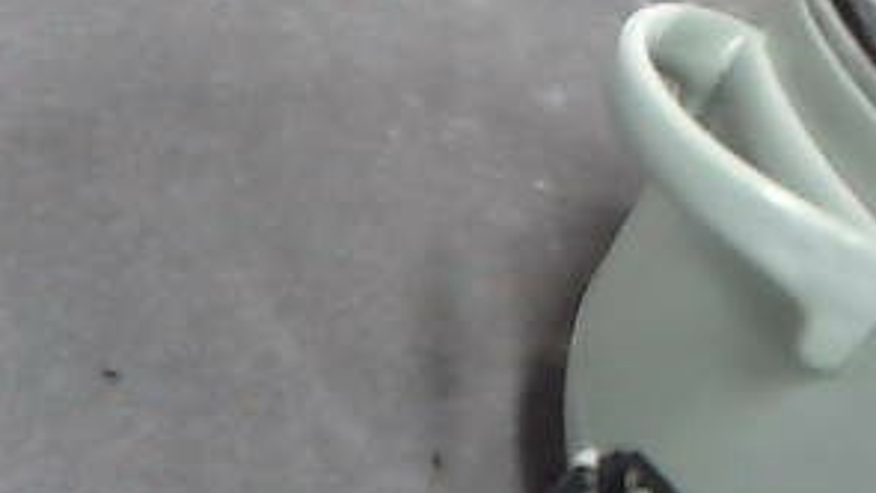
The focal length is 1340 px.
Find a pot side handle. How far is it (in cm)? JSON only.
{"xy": [824, 256], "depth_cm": 20.2}
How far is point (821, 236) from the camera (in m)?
0.201
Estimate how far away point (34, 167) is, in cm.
33.0
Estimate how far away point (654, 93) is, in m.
0.211
